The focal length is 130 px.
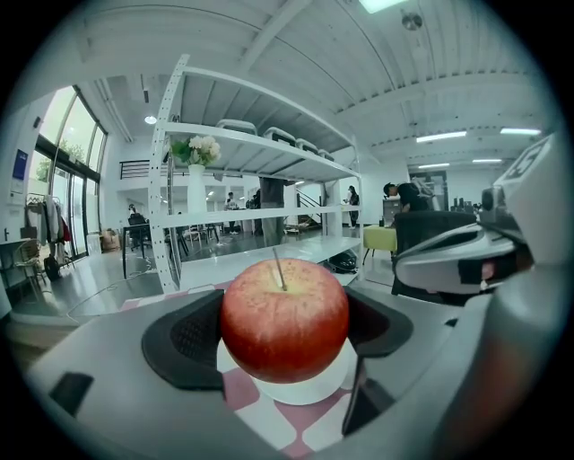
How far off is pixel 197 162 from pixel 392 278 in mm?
2629

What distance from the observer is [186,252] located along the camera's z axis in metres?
2.323

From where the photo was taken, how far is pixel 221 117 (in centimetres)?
89.2

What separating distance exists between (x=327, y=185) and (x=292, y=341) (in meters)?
2.258

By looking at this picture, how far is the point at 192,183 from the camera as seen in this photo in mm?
559

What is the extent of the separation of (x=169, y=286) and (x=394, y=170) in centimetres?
612.5

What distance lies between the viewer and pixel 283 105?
0.855 metres

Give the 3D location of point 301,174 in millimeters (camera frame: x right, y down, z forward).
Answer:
(195, -612, 1536)

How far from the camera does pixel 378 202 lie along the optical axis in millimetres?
4512

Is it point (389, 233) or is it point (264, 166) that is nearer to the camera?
point (264, 166)

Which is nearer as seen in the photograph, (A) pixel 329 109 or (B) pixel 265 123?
(B) pixel 265 123

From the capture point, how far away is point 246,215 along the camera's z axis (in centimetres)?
67.5

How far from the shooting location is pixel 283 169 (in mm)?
1282

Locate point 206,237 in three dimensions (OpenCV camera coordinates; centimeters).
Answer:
(-229.6, 32.8, 362.5)

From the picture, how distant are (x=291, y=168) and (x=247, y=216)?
81.8 cm

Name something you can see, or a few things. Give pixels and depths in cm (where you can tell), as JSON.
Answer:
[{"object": "white plate", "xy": [300, 391]}, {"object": "apple", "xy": [283, 319], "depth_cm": 6.8}]

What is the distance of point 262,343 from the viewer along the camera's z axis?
6.4cm
